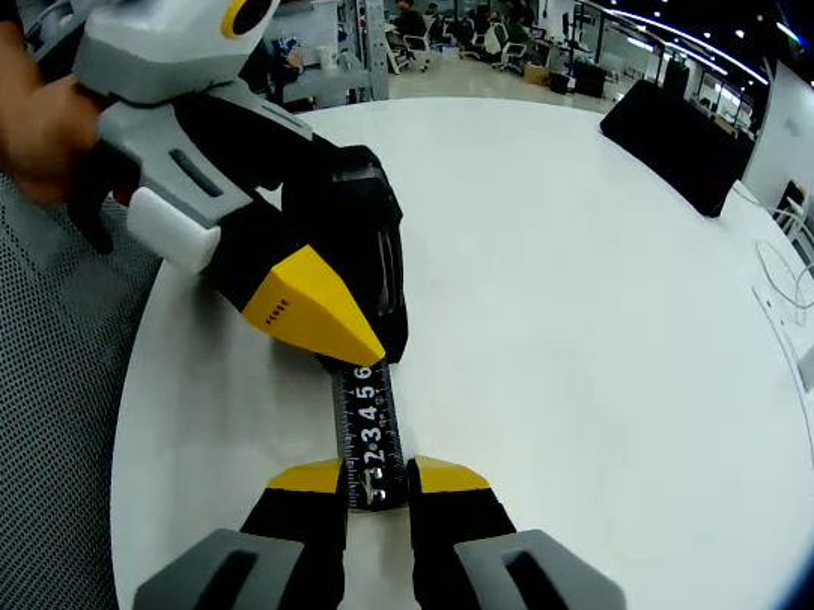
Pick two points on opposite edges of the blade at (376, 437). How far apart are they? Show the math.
Physical size ≈ 2.3 cm
Edge pixels: (340, 442), (399, 435)
Size in pixels = √((399 − 340)² + (442 − 435)²) = 59 px
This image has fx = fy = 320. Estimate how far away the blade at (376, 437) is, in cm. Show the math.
Depth = focal length × physical size / size in pixels = 320 × 2.3 / 59 = 12.5 cm
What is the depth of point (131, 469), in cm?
12.4
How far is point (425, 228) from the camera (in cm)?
21.5
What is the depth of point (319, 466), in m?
0.094
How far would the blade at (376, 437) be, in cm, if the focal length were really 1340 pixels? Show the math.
Depth = focal length × physical size / size in pixels = 1340 × 2.3 / 59 = 52.2 cm
